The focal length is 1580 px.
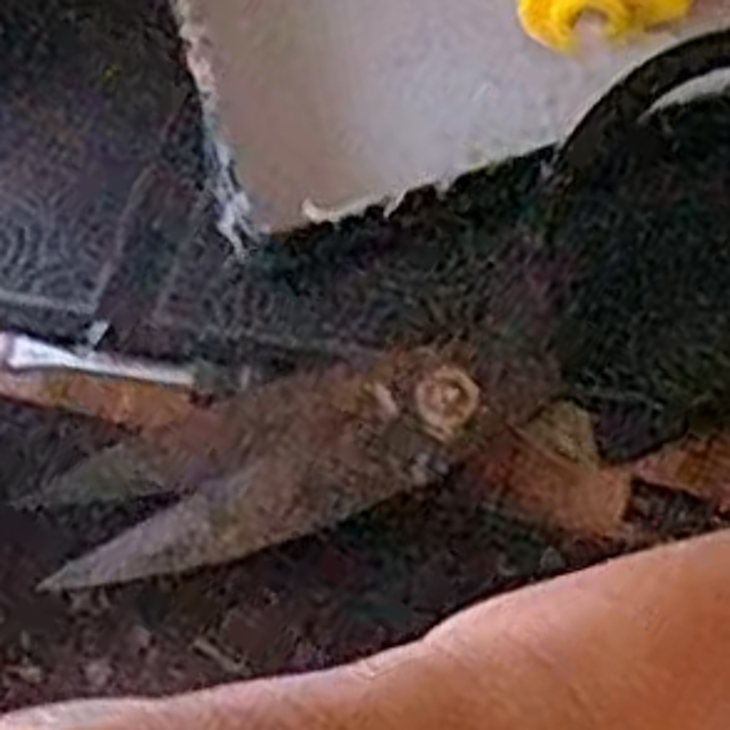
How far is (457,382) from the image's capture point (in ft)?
1.017

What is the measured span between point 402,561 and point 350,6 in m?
0.147

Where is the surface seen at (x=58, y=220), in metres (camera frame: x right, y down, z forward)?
(-0.071, -0.033, 0.363)

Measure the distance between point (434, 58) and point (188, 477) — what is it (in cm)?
11.9

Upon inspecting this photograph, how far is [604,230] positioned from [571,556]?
0.068 m

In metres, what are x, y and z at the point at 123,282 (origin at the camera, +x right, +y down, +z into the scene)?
(-0.054, -0.018, 0.351)

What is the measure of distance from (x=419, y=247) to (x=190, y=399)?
0.057m

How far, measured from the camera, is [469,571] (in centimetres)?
30.6

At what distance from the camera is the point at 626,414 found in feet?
1.012

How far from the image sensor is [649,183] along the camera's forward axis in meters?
0.325

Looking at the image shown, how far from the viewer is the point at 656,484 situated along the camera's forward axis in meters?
0.303

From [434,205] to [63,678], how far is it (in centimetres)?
12.1

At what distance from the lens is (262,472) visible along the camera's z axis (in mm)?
312

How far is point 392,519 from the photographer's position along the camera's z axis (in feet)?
1.004

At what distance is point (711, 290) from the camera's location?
31.9 cm

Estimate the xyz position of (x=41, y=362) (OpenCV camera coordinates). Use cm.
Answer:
(-7.0, -0.1, 34.0)

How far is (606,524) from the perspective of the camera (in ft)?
0.987
